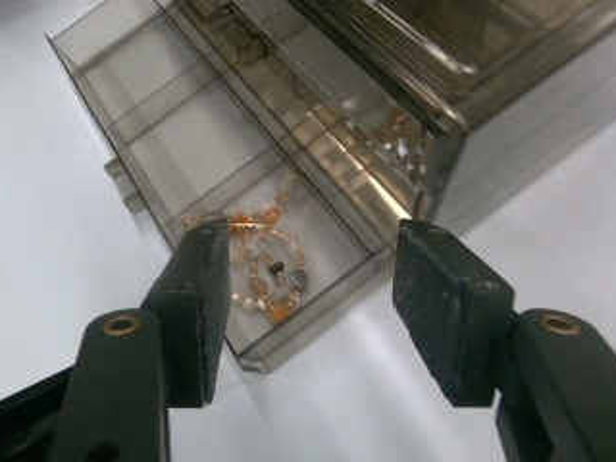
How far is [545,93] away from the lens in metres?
0.101

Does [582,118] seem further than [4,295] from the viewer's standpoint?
No

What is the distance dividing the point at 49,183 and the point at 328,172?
0.161 meters

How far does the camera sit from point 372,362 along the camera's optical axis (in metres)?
0.173

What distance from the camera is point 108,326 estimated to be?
6.6 centimetres

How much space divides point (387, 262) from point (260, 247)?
58 mm

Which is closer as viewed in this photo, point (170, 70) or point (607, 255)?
point (607, 255)

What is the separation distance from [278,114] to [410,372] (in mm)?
141

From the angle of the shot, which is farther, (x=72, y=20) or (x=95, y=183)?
(x=72, y=20)

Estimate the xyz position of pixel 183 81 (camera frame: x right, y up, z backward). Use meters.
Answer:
(-0.073, 0.087, -0.239)

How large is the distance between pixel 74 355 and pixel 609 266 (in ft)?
0.777

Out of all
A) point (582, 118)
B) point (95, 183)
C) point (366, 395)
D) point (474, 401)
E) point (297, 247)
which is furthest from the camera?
point (95, 183)

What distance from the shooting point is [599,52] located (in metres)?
0.102

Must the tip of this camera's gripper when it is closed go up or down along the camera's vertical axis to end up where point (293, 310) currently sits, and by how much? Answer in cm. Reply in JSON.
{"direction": "down", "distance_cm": 2.8}

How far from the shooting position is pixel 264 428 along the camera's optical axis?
16.9cm

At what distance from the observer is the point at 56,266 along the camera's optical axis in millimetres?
210

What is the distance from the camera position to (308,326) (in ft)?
0.592

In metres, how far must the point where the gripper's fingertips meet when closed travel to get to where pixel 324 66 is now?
0.057

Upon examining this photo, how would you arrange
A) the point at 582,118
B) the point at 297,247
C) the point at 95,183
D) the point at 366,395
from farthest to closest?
the point at 95,183 → the point at 297,247 → the point at 366,395 → the point at 582,118

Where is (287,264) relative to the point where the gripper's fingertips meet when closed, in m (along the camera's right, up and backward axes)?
(-0.011, -0.009, -0.079)

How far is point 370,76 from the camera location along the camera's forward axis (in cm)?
10.5

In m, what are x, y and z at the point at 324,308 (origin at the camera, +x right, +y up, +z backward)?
(0.007, -0.033, -0.181)

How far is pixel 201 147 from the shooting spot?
0.223 meters

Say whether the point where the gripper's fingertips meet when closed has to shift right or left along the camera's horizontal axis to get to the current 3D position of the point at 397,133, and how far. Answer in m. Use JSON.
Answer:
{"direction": "right", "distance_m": 0.022}

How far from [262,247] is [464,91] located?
123 millimetres

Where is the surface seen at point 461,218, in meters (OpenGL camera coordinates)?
(0.055, 0.005, -0.155)

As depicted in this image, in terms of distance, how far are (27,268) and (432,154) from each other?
8.40 inches
